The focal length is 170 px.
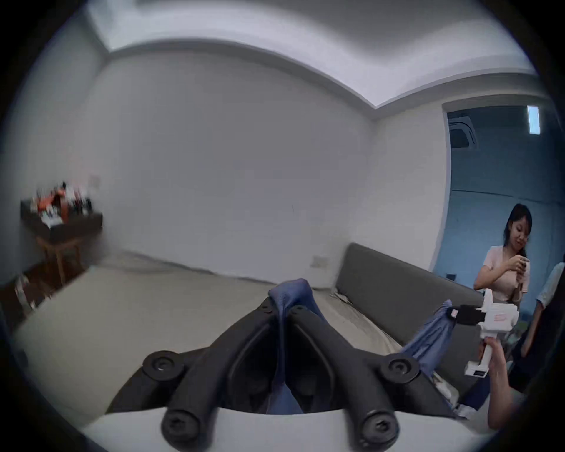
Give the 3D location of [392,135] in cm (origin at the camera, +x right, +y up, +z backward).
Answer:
(105.4, 87.7, -122.4)

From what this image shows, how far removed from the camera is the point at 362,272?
1.271 m

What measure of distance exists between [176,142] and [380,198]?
1.745 meters

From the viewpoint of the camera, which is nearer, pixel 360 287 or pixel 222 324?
pixel 222 324

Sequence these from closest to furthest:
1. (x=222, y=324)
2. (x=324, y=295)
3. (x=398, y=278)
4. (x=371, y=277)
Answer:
(x=222, y=324) < (x=398, y=278) < (x=371, y=277) < (x=324, y=295)

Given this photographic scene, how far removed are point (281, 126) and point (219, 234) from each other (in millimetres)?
983

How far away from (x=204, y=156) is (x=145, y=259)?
90.4 cm

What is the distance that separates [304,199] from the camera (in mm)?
1352

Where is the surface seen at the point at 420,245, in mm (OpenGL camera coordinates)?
(940, -129, -883)

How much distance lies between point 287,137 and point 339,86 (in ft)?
2.517

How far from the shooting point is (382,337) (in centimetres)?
81.3

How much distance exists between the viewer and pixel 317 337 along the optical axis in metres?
0.066

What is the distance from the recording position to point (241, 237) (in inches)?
49.41

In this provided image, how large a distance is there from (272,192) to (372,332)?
4.077ft

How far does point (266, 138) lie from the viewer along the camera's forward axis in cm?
118.3

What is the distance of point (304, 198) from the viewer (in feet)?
4.443

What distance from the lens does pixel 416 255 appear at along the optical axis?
0.904 metres

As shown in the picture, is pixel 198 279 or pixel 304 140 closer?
pixel 198 279

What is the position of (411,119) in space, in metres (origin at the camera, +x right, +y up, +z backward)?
(1.159, 0.969, -1.005)

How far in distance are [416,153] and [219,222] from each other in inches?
65.23

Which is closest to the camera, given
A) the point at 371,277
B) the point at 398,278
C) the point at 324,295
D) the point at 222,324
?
the point at 222,324

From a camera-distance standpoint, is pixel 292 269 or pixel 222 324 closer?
pixel 222 324

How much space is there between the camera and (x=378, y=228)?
50.87 inches
